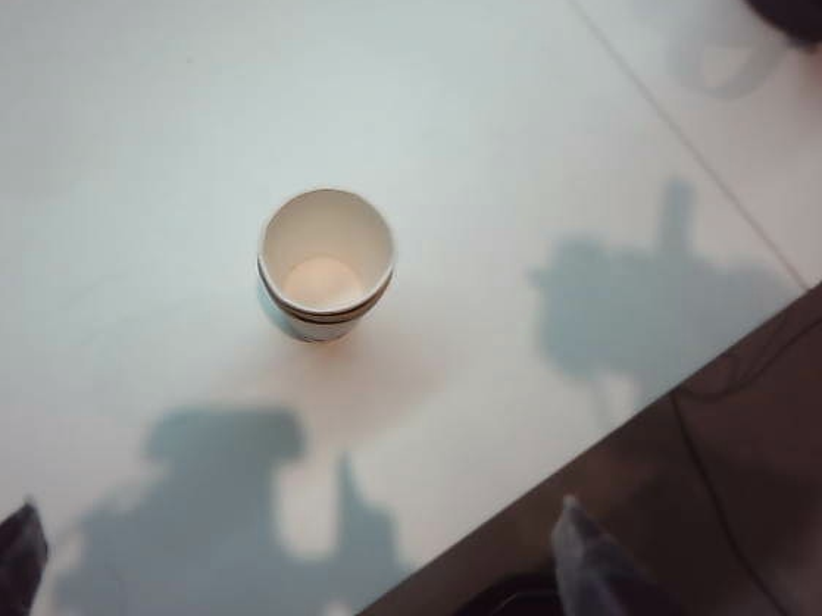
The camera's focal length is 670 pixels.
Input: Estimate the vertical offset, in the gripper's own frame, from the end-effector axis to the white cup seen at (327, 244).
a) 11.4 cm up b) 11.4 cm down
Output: b) 11.4 cm down
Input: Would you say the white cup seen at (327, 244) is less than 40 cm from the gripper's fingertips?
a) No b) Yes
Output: b) Yes
